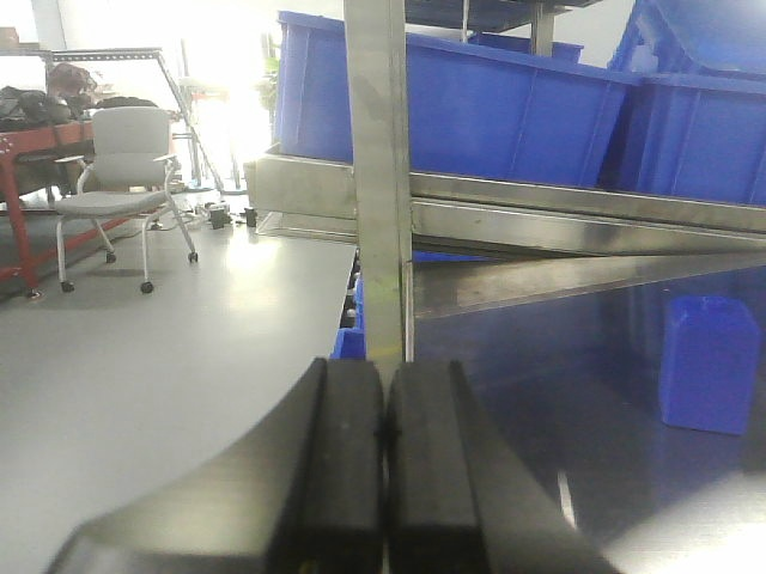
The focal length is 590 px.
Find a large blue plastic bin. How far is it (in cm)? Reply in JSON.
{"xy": [711, 352], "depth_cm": 34.7}
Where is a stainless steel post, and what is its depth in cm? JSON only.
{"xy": [376, 50], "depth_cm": 62.0}
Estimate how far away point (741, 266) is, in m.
0.67
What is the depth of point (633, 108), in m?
0.80
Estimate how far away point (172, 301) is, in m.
2.59
